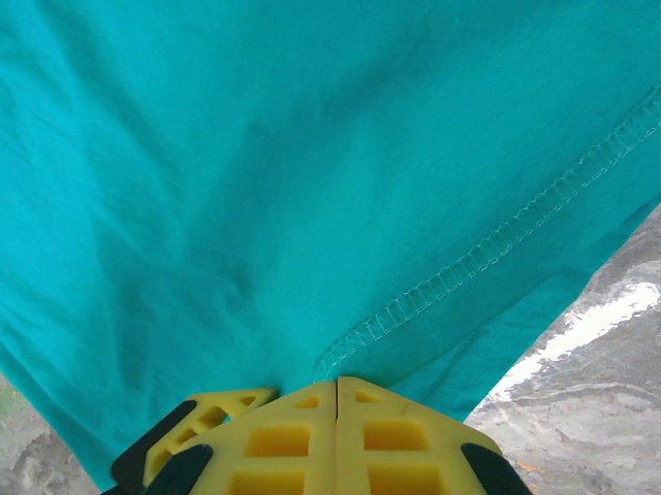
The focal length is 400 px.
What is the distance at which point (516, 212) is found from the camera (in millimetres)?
125

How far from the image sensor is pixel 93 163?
0.699 feet

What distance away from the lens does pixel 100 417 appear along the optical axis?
308 millimetres

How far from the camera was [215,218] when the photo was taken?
0.187 meters

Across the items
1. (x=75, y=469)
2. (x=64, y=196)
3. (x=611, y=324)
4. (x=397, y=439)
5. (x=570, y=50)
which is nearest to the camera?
(x=397, y=439)

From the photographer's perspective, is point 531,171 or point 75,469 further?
point 75,469

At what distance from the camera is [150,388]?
264 mm

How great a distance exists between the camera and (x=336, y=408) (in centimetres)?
7.7

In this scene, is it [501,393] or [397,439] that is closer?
[397,439]

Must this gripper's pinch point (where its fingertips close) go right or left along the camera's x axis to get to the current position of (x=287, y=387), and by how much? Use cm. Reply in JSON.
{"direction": "left", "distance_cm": 2.3}

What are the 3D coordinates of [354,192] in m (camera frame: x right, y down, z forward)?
(0.009, -0.021, 0.153)

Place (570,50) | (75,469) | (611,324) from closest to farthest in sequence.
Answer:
1. (570,50)
2. (611,324)
3. (75,469)

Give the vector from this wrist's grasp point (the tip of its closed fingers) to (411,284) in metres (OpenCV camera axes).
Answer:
(0.027, -0.023, 0.050)

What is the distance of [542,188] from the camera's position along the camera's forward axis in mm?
121

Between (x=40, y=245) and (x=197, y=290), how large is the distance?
143 mm

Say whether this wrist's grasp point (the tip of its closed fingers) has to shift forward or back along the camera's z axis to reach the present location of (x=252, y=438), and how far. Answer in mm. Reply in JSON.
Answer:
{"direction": "back", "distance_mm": 23}

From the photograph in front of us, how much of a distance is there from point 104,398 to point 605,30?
1.149 ft

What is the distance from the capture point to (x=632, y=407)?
13.5cm

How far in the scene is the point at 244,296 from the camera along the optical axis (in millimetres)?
200

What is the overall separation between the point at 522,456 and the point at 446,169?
4.69 inches

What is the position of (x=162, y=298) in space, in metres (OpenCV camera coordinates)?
(-0.096, 0.029, 0.228)

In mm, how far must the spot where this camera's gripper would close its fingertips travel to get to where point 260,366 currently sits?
124

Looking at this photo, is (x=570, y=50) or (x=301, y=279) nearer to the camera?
(x=570, y=50)

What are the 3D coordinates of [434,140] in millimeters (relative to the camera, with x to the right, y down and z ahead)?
(34, -36, 133)

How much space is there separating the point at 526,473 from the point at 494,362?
0.052m

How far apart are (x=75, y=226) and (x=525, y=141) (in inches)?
9.73

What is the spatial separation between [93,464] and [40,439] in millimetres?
126
